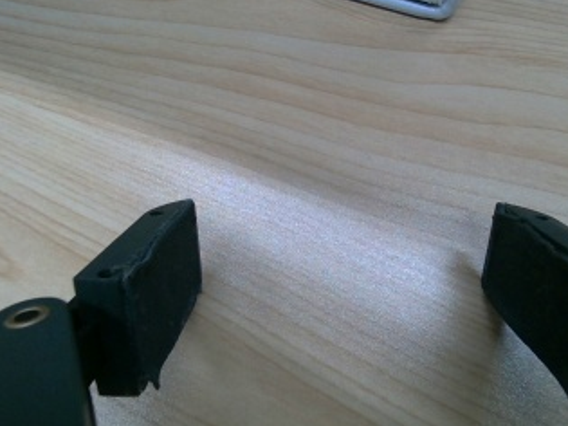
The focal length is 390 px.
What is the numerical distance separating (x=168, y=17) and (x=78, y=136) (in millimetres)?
62

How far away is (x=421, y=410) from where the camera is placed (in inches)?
3.45

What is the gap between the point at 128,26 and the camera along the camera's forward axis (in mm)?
155

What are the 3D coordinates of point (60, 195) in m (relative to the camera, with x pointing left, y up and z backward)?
(0.066, 0.005, -0.121)

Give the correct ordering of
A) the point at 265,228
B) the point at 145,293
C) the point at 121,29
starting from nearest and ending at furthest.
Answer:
the point at 145,293 → the point at 265,228 → the point at 121,29

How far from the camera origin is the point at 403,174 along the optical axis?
0.385ft

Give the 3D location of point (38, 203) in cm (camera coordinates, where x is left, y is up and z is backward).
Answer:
(7.2, 0.3, -12.0)

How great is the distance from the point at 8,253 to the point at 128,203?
0.034 m

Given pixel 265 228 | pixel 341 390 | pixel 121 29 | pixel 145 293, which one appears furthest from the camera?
pixel 121 29

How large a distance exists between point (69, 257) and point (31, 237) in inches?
0.54

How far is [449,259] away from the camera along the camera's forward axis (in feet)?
0.341

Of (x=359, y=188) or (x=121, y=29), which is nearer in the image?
(x=359, y=188)

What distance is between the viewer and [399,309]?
9.9 centimetres

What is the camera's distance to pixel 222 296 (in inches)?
4.06

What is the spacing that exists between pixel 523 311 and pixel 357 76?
9.4 cm

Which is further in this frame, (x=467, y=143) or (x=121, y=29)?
(x=121, y=29)

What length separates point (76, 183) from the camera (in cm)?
12.2

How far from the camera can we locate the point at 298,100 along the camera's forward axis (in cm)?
13.3

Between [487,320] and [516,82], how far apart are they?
0.286 feet

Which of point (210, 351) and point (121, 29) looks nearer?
point (210, 351)

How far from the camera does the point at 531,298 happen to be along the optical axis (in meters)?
0.073

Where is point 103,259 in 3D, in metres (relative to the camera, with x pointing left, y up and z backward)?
(0.030, -0.008, -0.068)

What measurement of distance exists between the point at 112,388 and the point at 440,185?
97 millimetres
